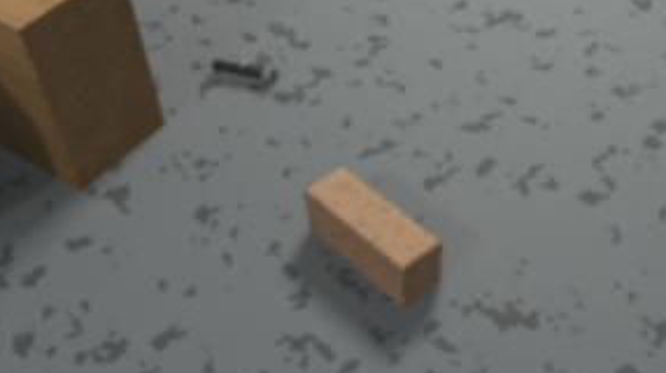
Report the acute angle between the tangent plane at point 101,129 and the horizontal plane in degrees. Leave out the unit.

90

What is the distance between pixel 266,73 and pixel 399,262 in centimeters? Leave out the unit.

14.5

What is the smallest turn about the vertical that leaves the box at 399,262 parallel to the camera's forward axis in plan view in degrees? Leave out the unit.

35

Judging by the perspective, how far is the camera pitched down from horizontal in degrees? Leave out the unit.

44

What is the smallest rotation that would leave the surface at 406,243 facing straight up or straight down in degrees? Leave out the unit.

0

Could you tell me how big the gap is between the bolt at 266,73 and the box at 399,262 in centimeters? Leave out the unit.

8.7

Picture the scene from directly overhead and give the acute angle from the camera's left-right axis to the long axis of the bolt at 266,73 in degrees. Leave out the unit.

23

